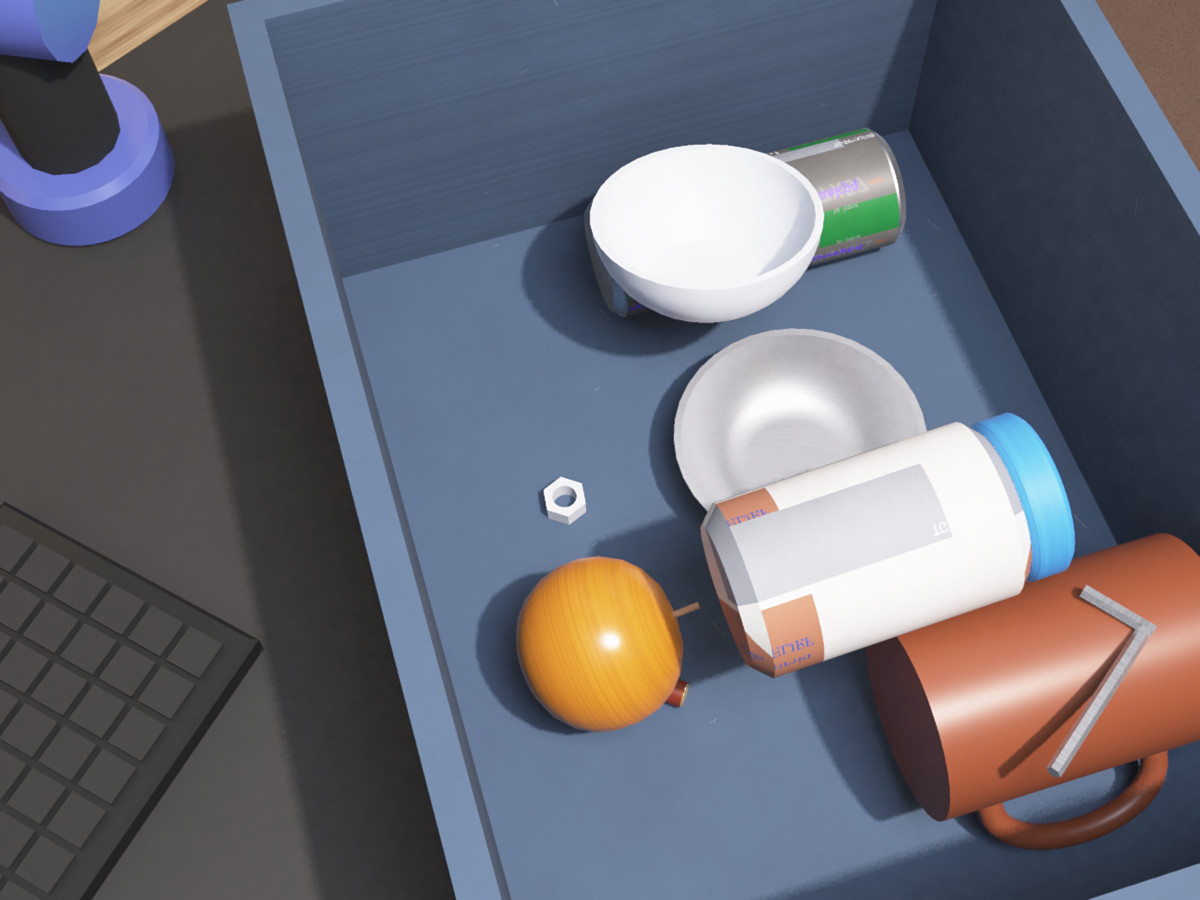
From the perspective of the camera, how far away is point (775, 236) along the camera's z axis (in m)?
0.66

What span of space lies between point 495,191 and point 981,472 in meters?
0.28

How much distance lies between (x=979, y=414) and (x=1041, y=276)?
6.6 centimetres

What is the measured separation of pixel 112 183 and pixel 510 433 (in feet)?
0.71

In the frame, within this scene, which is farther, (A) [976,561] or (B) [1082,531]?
(B) [1082,531]

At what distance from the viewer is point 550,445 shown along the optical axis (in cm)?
68.4

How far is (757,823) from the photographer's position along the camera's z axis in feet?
1.99

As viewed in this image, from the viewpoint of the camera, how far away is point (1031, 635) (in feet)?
1.77

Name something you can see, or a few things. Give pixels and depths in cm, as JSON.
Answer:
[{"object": "hex key", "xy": [1108, 681], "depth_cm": 52.2}, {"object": "bowl", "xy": [706, 230], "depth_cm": 67.3}]

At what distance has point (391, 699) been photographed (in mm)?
636

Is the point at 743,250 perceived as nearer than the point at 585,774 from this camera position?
No

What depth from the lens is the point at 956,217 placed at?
0.73 m

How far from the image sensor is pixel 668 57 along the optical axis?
664 millimetres

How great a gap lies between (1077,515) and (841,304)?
0.456ft

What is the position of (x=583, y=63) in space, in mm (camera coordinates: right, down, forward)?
(-7, -158, 651)

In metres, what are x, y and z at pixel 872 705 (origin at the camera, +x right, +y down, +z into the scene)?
(0.107, 0.100, 0.626)

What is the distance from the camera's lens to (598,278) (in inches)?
28.03

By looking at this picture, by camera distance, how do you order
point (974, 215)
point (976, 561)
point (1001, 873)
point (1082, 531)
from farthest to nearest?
point (974, 215) > point (1082, 531) > point (1001, 873) > point (976, 561)
